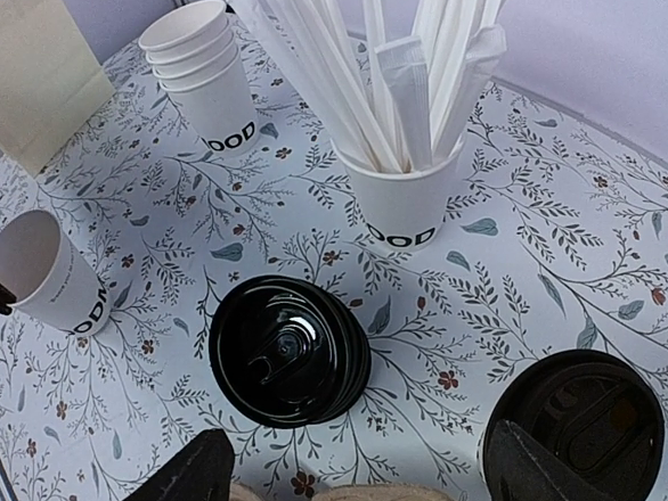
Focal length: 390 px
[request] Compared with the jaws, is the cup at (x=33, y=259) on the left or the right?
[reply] left
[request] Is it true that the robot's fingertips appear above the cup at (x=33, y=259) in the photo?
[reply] no
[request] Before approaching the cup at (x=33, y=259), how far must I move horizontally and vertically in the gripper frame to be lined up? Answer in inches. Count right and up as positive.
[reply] [-11.0, -1.2]
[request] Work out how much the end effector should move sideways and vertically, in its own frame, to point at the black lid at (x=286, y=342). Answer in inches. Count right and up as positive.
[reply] [-1.6, -2.3]
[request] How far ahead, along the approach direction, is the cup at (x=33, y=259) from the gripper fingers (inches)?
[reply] 6.8
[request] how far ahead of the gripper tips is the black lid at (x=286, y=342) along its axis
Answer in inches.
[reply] 4.7
